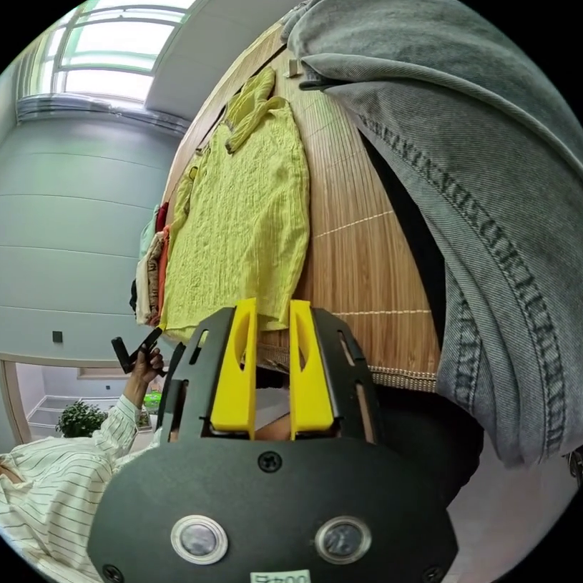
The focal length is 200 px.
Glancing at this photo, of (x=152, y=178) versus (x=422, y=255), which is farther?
(x=152, y=178)

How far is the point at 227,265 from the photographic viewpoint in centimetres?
27.7

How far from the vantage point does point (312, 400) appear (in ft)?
0.211

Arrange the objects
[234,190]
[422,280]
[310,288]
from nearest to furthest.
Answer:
1. [422,280]
2. [310,288]
3. [234,190]

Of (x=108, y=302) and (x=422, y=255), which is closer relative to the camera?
(x=422, y=255)

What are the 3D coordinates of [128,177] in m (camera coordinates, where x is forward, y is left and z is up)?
(1.520, 1.715, 1.292)

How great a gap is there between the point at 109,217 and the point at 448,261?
239.8 centimetres

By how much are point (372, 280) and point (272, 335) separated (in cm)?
11.6

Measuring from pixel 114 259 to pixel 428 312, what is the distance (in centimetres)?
223.3

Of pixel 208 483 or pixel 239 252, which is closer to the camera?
pixel 208 483

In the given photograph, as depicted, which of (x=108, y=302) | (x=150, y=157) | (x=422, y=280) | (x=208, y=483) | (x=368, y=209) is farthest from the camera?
(x=150, y=157)

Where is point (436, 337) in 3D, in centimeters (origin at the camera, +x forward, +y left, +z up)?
(9.6, -8.4, -2.4)

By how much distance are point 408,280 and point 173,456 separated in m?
0.142

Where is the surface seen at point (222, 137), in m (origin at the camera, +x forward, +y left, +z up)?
(0.428, 0.174, 0.415)

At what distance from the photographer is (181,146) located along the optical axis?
1271mm

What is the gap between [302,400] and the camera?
64mm

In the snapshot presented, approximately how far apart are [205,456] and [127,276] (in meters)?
2.153

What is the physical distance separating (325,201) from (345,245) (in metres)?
0.052

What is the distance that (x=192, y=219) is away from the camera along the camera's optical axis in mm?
458

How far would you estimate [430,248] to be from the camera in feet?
0.332

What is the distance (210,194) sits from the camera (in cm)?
38.8

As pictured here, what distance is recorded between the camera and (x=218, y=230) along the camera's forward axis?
31.8cm

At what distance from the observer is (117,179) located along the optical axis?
143.3 centimetres
